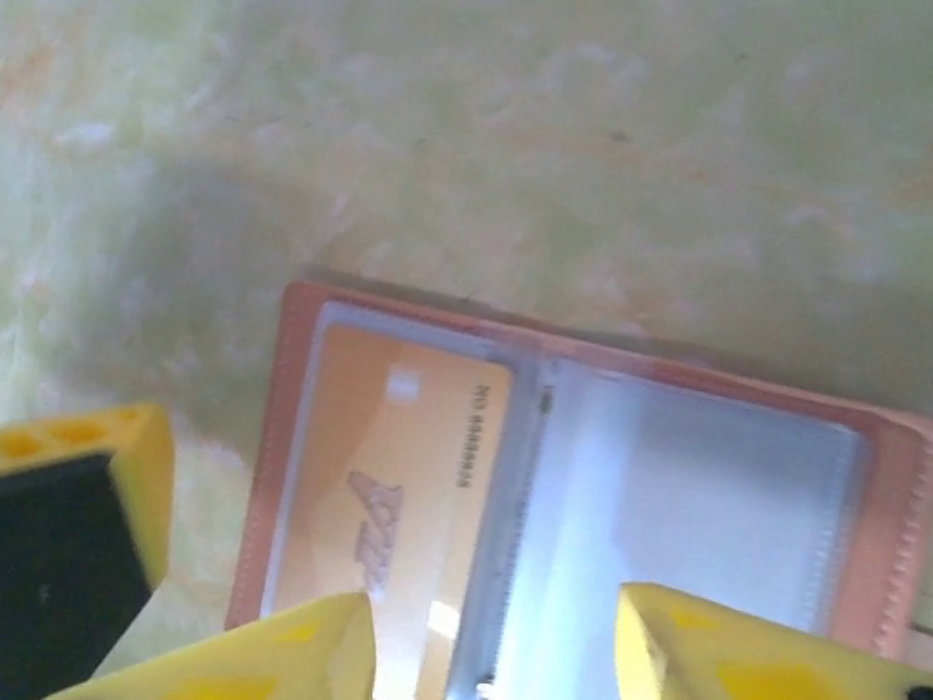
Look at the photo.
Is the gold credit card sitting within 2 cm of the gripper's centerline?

No.

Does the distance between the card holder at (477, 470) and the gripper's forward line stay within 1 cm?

No.

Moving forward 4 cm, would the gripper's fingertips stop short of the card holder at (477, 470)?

Yes.

